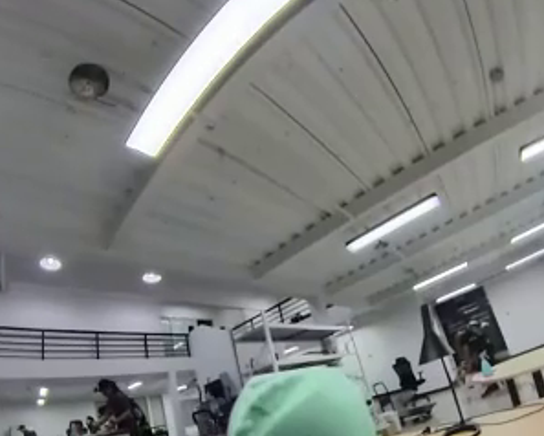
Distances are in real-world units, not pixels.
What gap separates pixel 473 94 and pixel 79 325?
9526mm

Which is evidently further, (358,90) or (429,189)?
(429,189)

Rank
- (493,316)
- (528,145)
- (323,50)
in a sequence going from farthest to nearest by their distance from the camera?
(493,316) → (528,145) → (323,50)

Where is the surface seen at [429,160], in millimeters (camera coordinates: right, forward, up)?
(1617, 2733, 683)

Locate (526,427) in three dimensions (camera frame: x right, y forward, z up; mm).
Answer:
(778, 463, -575)

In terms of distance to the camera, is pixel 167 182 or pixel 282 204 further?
pixel 282 204

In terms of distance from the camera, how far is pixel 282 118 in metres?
2.229

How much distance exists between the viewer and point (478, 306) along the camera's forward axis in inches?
195.23

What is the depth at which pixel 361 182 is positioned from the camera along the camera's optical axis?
301.5 centimetres

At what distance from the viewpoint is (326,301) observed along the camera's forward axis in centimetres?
508.2

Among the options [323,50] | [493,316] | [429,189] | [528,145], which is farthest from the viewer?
[493,316]

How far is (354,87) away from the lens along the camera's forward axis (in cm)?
208.6

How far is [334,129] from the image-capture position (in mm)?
2390

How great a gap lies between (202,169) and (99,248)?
1324mm

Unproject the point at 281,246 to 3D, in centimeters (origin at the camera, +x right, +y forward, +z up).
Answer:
(12.0, 377.4, -37.7)

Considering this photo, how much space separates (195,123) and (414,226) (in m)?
3.566

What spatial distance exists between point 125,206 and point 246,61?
163.0 cm

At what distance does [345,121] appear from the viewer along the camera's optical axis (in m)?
2.344

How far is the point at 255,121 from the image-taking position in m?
2.209

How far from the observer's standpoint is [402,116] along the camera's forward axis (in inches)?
92.84

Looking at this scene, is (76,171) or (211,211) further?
(211,211)

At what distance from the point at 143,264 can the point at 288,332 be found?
6.416 ft

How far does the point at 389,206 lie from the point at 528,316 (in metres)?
4.482
